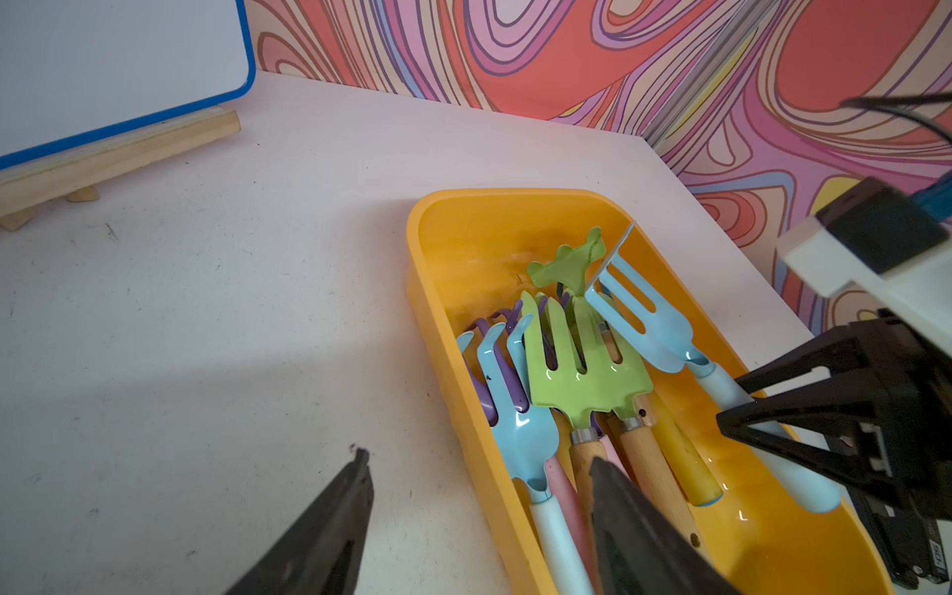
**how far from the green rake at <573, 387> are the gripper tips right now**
I'd put it at 163 mm.

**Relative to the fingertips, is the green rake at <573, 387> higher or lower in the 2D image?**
The green rake at <573, 387> is higher in the 2D image.

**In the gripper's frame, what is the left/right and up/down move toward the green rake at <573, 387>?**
Go 70 mm to the right and 79 mm down.

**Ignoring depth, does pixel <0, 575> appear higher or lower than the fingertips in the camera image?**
Pixel <0, 575> is lower in the camera image.

